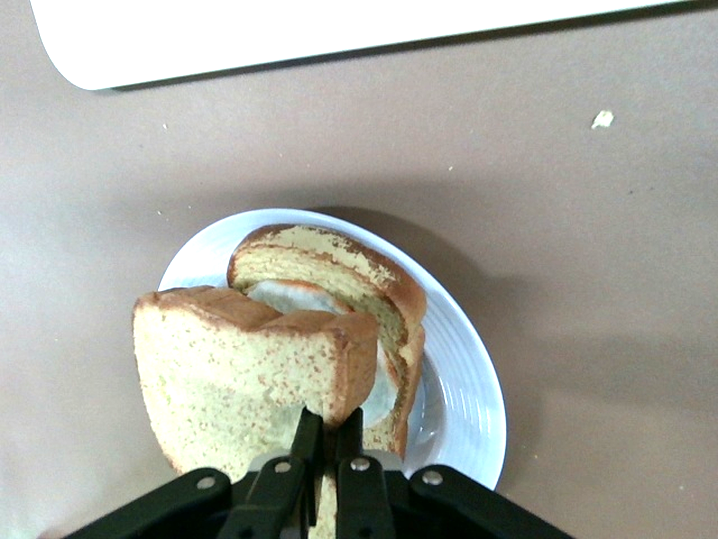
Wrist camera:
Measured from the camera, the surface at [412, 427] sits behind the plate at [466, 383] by 1.4 inches.
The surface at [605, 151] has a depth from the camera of 7.1 inches.
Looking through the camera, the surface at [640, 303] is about 7.7 inches away.
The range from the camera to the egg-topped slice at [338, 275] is 7.2 inches.
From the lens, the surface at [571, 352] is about 8.4 inches away.
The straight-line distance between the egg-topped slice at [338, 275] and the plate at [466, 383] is 3.1 inches.
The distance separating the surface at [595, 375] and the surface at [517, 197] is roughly 3.8 inches.
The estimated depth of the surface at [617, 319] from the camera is 7.9 inches.
